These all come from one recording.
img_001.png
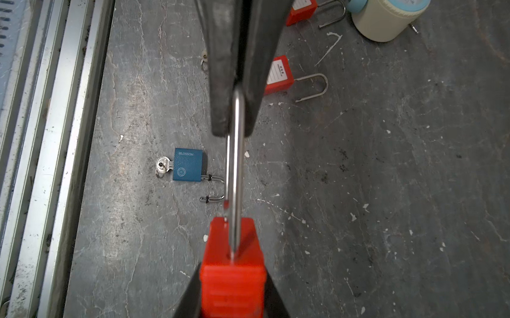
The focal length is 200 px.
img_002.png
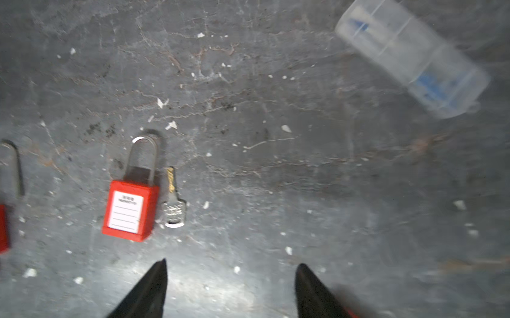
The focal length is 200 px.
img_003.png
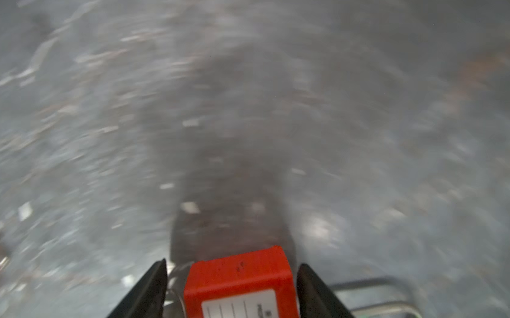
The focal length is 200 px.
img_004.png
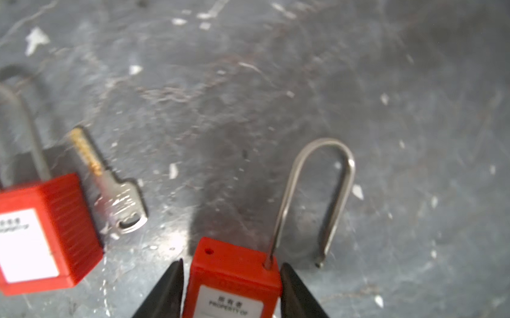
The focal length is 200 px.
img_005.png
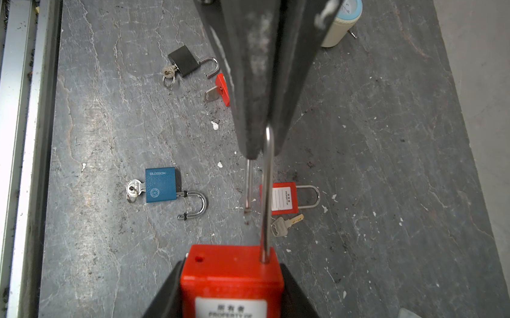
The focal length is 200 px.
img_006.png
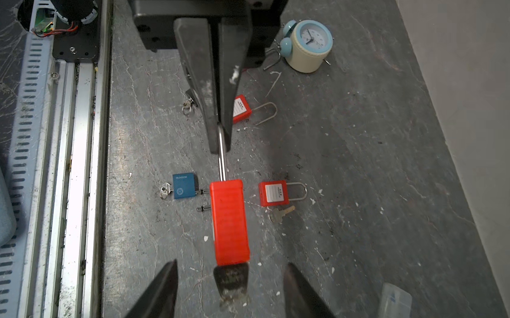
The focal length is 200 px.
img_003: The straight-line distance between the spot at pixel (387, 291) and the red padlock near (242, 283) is 8 cm.
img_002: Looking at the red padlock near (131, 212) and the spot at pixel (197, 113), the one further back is the spot at pixel (197, 113).
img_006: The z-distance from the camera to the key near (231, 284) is 13 cm.
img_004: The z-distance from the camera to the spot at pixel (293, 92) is 9 cm.
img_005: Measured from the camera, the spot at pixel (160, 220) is 24 cm away.
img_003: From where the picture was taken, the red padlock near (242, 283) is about 8 cm away.
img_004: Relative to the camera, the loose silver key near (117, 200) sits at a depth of 9 cm.
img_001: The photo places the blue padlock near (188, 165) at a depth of 24 cm.
